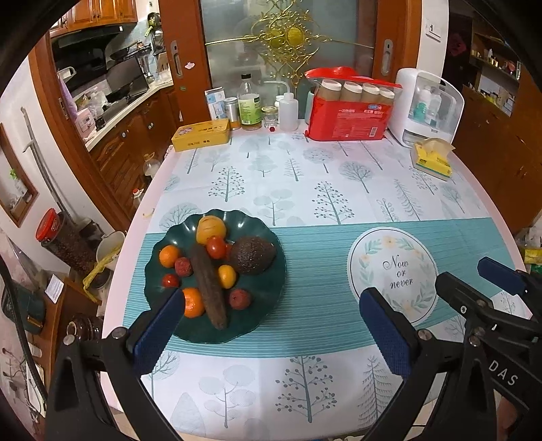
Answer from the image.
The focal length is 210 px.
How far is pixel (179, 264) from where the picture was taken? Roughly is fine. -> 31 cm.
Give the depth of pixel (395, 214) relative to the camera. Roughly is fine. -> 40 cm.
Quick one: depth of pixel (337, 254)? Roughly is fine. -> 35 cm.
Compute the depth of pixel (208, 246) in camera coordinates. Roughly is fine. -> 30 cm.
How far back from the lens is pixel (179, 82)? Roughly is fine. -> 56 cm.
What distance is pixel (214, 362) from the camera at? Roughly is fine. -> 25 cm.
Tell me how far it is between pixel (179, 264) and pixel (179, 82). Roughly is fine. -> 66 cm.
Please compute the straight-line distance between pixel (337, 254) and pixel (395, 214). Roughly is fine. -> 18 cm.
